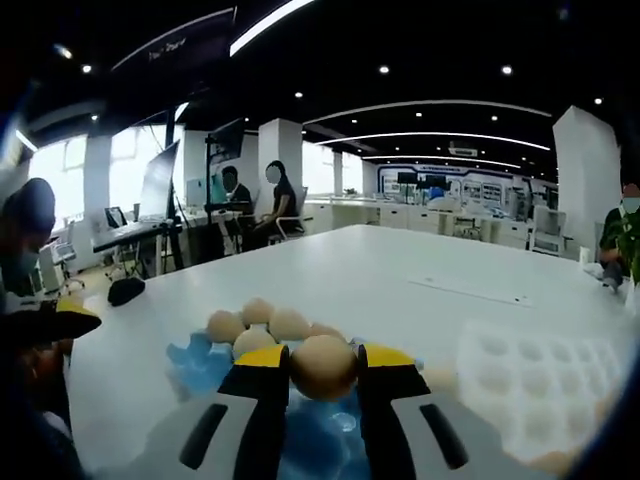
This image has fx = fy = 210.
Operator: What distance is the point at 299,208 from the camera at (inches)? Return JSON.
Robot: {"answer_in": 94}
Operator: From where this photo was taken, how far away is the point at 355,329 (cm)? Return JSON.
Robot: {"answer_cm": 27}
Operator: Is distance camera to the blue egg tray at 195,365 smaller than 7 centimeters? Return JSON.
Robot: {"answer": false}
